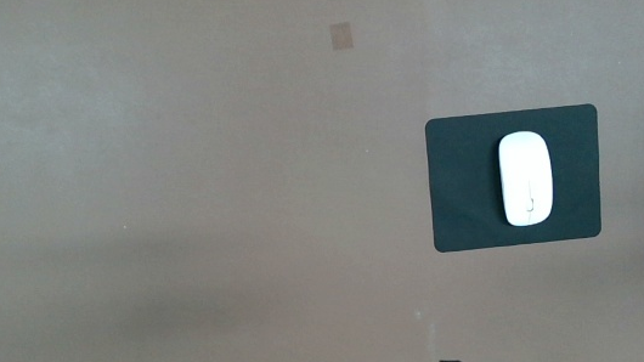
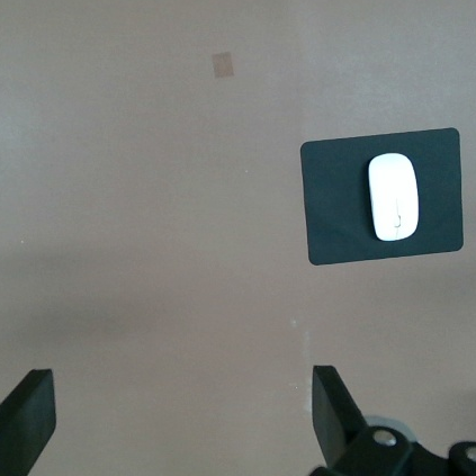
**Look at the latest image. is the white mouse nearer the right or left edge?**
right

